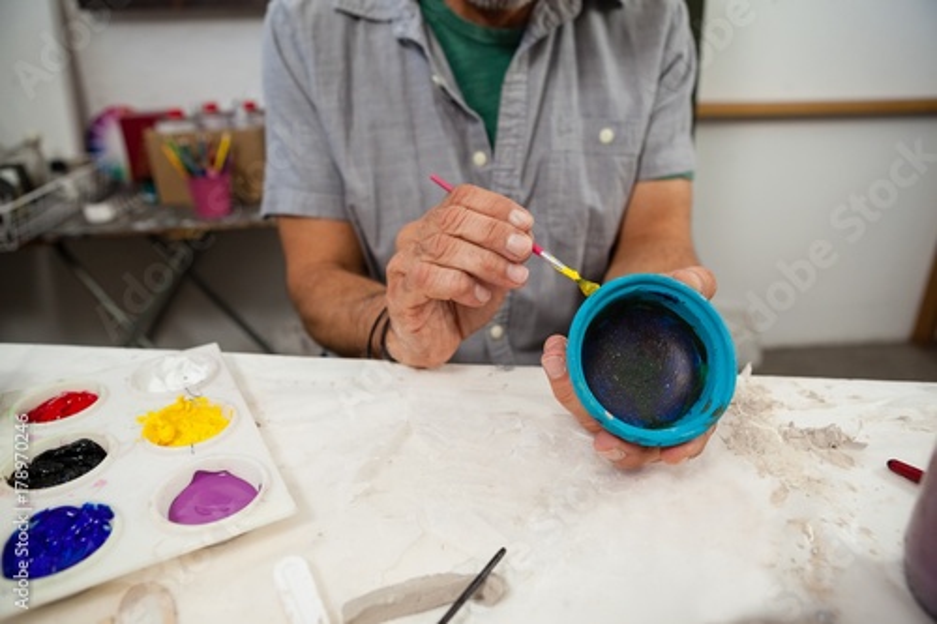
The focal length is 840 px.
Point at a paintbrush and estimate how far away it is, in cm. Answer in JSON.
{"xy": [542, 253], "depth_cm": 67.0}
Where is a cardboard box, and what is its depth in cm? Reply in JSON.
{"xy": [237, 162], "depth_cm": 140.3}
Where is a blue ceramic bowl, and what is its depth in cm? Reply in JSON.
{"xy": [651, 360], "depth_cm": 64.2}
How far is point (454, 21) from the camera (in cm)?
95.1
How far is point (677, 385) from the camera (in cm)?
63.3
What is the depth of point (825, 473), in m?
0.634
